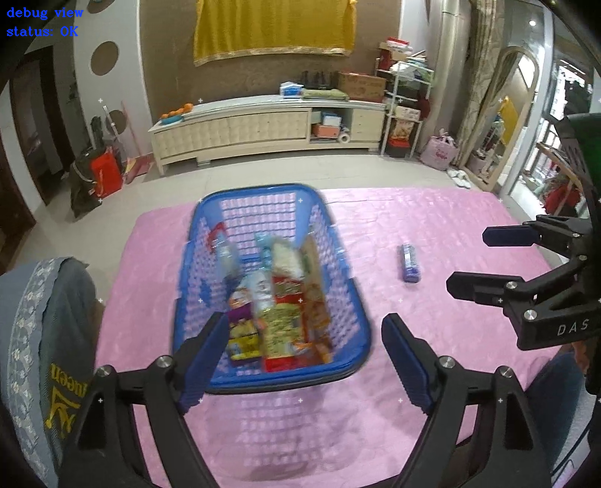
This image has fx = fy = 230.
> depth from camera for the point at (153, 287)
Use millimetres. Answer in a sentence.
From the look of it, the point at (153, 287) is 342 millimetres from the camera.
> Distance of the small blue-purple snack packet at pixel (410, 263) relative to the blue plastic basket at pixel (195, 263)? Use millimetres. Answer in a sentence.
As the crow flies, the blue plastic basket at pixel (195, 263) to the small blue-purple snack packet at pixel (410, 263) is 342 millimetres.
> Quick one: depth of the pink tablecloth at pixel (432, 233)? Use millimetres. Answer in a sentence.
In this image, the depth of the pink tablecloth at pixel (432, 233) is roughly 462 millimetres.
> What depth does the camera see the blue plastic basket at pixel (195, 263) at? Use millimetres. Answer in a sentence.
Along the camera's viewing axis, the blue plastic basket at pixel (195, 263) is 243 millimetres out.
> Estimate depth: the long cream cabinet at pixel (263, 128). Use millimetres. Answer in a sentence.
The long cream cabinet at pixel (263, 128) sits 1358 millimetres from the camera.
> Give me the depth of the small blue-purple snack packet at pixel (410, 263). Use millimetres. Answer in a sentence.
The z-distance from the camera to the small blue-purple snack packet at pixel (410, 263) is 380 millimetres.
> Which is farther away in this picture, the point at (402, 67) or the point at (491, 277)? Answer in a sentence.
Seen from the camera, of the point at (402, 67) and the point at (491, 277) the further one is the point at (402, 67).
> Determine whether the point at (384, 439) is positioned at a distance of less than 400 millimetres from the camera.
yes
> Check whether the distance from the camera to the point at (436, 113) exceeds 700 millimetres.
yes
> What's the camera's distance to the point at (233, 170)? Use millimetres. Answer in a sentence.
The point at (233, 170) sits 1396 millimetres from the camera.
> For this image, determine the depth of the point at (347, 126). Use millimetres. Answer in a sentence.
The distance between the lens and the point at (347, 126) is 1503 millimetres.
